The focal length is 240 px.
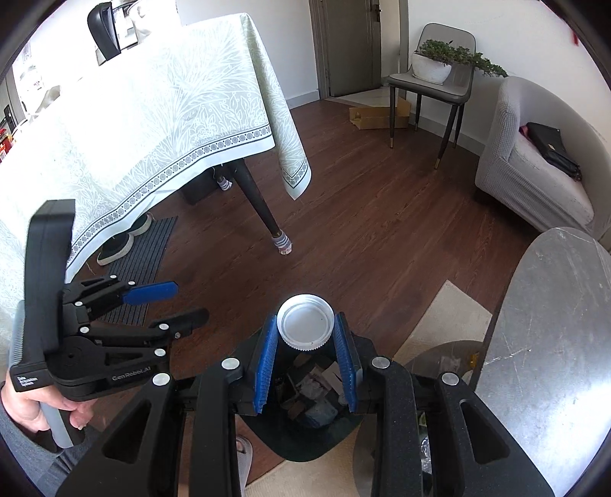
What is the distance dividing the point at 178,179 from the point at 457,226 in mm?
963

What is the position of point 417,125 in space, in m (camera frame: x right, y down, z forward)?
(0.771, -0.907, 1.290)

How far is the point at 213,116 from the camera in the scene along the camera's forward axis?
1.085 feet

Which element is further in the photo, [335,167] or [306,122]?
[306,122]

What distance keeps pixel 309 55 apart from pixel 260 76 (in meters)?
1.828

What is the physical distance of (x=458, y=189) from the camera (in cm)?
93.9

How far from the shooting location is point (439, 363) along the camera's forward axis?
1.392ft

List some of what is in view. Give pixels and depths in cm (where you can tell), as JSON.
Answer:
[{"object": "pale cloth", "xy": [153, 126], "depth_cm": 27.3}, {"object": "bin", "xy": [306, 447]}, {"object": "grey oval tabletop", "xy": [554, 325]}, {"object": "white-capped bottle", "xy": [306, 323], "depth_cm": 11.9}]

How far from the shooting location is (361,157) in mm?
1140

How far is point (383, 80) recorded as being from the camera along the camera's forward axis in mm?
2070

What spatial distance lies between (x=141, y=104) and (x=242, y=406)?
0.403 meters

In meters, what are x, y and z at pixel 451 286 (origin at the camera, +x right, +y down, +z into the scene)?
(0.486, 0.096, 0.664)

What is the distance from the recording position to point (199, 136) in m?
0.345

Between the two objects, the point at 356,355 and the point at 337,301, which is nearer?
the point at 356,355

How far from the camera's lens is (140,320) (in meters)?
0.708

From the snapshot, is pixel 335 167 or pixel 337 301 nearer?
pixel 337 301

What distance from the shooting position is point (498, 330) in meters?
0.107

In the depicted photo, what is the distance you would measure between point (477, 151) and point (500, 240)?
2.589ft
